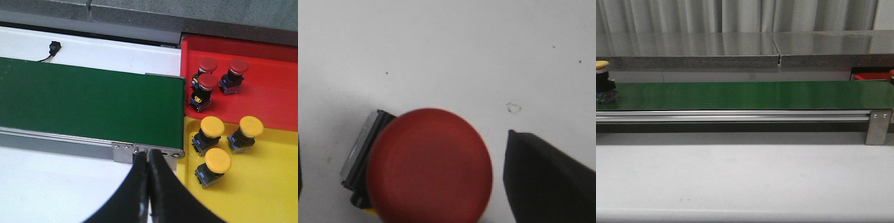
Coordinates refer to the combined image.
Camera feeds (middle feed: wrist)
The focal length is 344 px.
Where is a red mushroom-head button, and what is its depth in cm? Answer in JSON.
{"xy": [427, 174], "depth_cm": 10.1}
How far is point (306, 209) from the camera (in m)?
0.160
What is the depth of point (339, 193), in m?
0.166
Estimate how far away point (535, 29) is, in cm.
21.3
